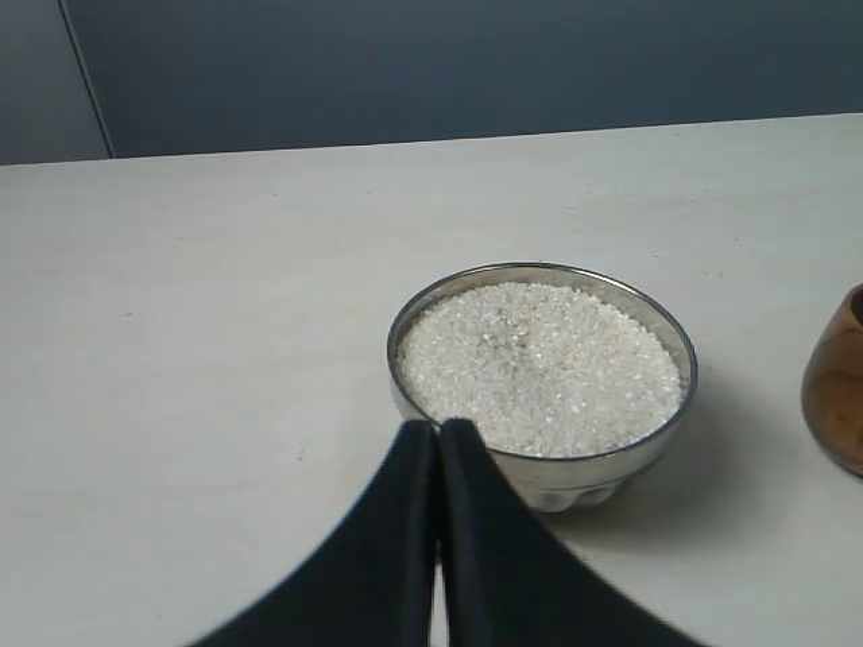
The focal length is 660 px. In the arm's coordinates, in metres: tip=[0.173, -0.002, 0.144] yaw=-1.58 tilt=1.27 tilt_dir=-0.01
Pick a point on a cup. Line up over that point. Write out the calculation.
Cup: at (839, 395)
Going straight down, the gripper lands: below the picture
Error right in the picture ~ 0.179 m
Error up in the picture ~ 0.131 m
Picture right, in the arm's axes = (cos(yaw), sin(yaw)) = (cos(-1.58), sin(-1.58)) = (-0.009, -1.000)
Picture up, in the arm's axes = (-sin(yaw), cos(yaw)) = (1.000, -0.009)
Move = error right * picture right + error up * picture up = 0.179 * (-0.009, -1.000) + 0.131 * (1.000, -0.009) = (0.129, -0.180) m
Target = tip + move = (0.173, -0.002) + (0.129, -0.180) = (0.302, -0.182) m
Length of the move = sqrt(0.129**2 + (-0.180)**2) = 0.221 m
Lined up before the move (within 0.02 m)? 0.221 >= 0.02, so no
